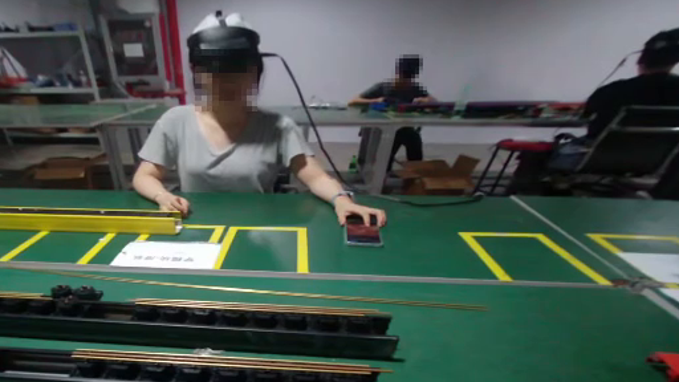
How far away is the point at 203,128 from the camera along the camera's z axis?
131.5 centimetres

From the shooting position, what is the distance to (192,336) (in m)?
0.508

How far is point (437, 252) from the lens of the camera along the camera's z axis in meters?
0.957

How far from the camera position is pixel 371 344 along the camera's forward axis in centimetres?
52.8

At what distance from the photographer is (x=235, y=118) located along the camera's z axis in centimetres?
127.7

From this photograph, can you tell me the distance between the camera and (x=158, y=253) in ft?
2.761

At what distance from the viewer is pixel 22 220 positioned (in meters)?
0.870

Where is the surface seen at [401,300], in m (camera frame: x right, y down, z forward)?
(0.113, 0.245, 0.725)

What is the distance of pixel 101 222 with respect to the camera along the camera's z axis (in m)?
0.925

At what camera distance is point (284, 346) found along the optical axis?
20.19 inches
